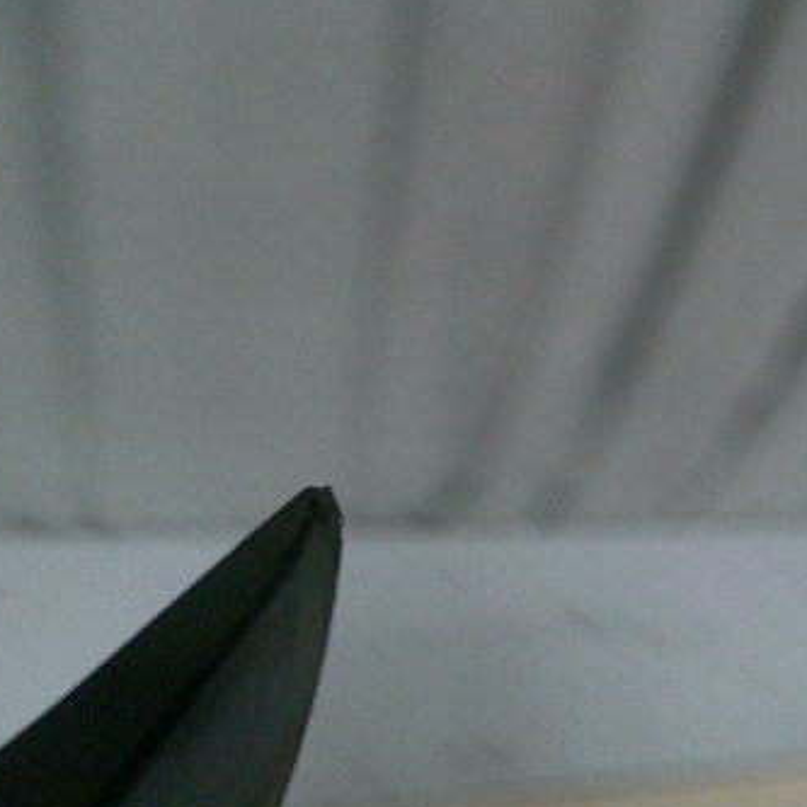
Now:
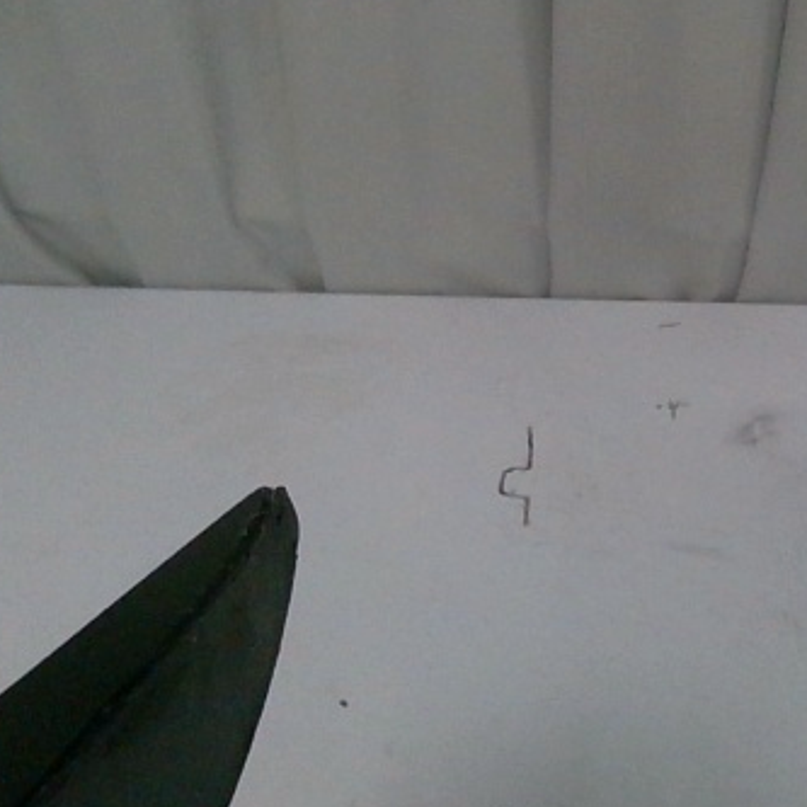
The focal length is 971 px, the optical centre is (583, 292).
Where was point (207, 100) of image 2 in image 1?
out of view
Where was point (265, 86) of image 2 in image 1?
out of view
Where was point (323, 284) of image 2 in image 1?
out of view
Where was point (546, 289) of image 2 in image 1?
out of view
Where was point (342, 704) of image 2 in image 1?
out of view
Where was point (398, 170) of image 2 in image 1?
out of view
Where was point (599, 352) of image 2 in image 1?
out of view
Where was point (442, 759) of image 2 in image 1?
out of view
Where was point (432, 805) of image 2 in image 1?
out of view
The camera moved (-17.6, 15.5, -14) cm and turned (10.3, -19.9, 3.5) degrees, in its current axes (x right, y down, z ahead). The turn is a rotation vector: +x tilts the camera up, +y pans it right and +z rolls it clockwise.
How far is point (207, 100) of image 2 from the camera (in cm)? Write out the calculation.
Match in image 1: out of view, so can't triangulate
Depth ≈ 53.3 cm
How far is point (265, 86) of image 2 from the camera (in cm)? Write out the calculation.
Match in image 1: out of view, so can't triangulate
Depth ≈ 53.4 cm
